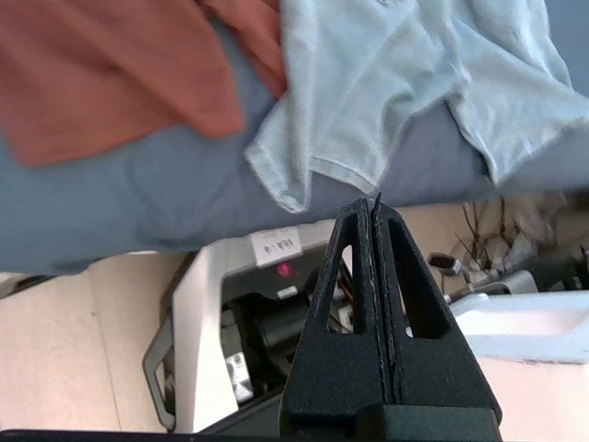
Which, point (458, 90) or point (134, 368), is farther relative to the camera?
point (134, 368)

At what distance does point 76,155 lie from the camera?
38.3cm

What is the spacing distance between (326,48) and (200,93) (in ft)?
0.540

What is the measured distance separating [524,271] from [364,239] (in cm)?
50.6

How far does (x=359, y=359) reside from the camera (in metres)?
0.075

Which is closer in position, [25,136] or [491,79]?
[25,136]

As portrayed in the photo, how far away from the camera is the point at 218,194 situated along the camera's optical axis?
467 mm

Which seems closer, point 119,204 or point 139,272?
point 119,204

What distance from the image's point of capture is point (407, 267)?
0.332 ft

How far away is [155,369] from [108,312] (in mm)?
275

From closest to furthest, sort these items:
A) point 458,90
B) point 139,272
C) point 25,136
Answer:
point 25,136 → point 458,90 → point 139,272

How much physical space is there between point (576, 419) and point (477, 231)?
1381 millimetres

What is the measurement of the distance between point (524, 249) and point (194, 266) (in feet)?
4.258

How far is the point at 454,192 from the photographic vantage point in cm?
64.7

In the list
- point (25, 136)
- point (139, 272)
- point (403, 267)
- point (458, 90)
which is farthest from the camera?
point (139, 272)

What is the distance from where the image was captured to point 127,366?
103.0 centimetres

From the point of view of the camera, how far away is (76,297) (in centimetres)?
98.4

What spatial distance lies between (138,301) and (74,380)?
22.4cm

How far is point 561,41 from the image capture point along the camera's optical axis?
0.708m

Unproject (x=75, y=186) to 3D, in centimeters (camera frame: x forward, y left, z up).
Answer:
(41.1, 21.2, 3.3)

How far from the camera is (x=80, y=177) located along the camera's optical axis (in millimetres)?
410

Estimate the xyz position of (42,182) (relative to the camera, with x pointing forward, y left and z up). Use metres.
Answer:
(0.400, 0.236, 0.036)

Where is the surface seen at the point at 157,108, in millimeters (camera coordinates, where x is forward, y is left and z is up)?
(408, 133, 110)
